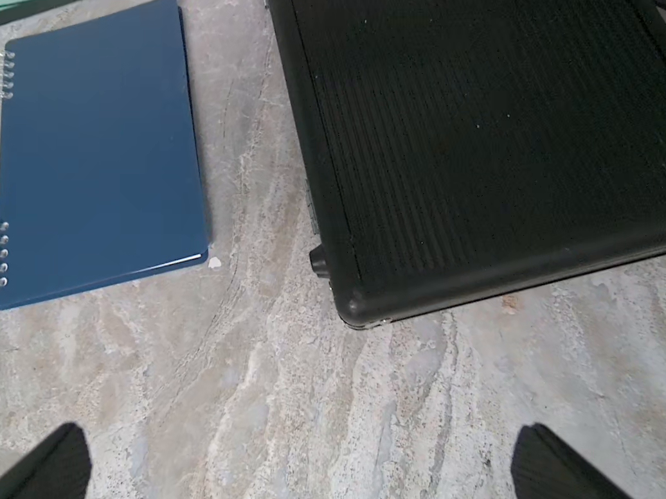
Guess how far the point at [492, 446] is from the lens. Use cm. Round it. 26 centimeters
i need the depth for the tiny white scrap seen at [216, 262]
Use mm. 290 millimeters
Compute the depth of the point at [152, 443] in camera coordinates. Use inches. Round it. 10 inches
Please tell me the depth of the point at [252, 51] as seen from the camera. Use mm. 328 millimeters
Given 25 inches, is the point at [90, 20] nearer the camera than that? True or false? True
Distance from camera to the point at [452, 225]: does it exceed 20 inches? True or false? False
